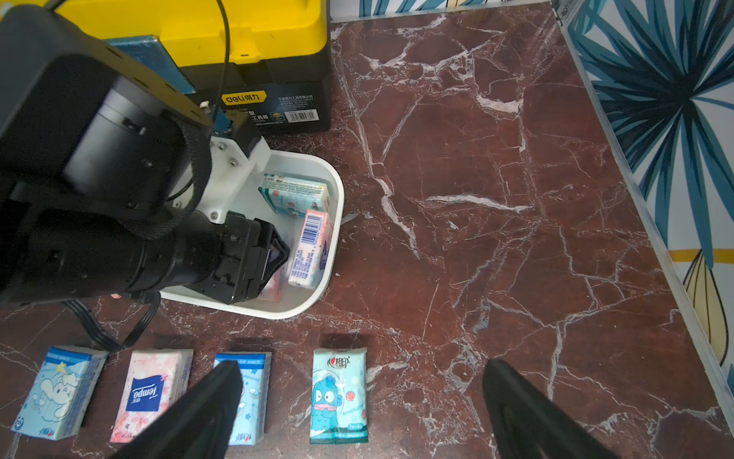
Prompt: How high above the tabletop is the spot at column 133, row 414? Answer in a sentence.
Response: Its height is 3.0 centimetres.

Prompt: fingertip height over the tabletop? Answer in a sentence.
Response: The drop is 20.4 centimetres.

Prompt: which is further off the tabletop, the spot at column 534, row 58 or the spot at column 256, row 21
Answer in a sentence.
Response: It's the spot at column 256, row 21.

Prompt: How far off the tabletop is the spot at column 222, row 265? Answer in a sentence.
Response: It's 10.8 centimetres up.

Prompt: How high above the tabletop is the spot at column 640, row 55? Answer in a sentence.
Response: Its height is 2.4 centimetres.

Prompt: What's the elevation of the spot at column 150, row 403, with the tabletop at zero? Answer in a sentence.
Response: Its height is 3.0 centimetres.

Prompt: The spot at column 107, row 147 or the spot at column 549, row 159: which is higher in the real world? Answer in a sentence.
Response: The spot at column 107, row 147 is higher.

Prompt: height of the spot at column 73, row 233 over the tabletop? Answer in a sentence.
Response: It's 20.0 centimetres up.

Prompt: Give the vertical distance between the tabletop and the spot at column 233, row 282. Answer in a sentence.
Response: It's 10.5 centimetres up.

